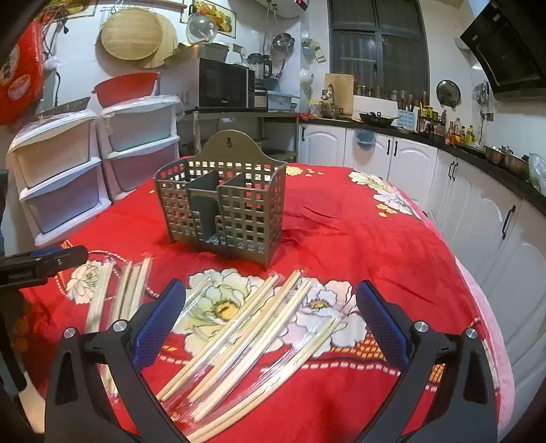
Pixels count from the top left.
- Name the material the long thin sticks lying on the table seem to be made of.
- Wood, by the look of them
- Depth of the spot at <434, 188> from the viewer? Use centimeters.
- 129.7 centimeters
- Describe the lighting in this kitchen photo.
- The room is brightly and fairly evenly lit, with the white walls and cabinets looking very light.
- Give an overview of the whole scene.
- A kitchen has a large table in the middle, covered with a red floral cloth and holding a dark green rack and many long thin sticks. White cabinets with a dark, cluttered countertop run along the back and right side, while stacked plastic drawers and a microwave are on the left. Dark rounded gripper fingers reach in from the bottom of the view.
